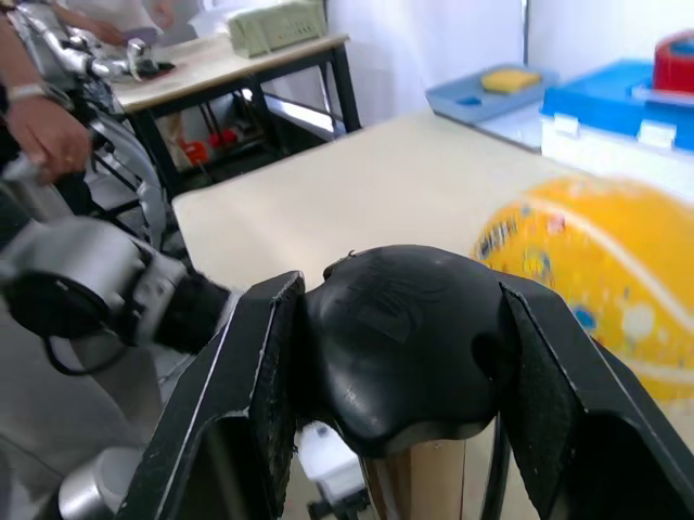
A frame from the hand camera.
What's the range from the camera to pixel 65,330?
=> 28.1 cm
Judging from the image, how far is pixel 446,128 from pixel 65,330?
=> 69.3 cm
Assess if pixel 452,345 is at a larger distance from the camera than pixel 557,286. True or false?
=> False
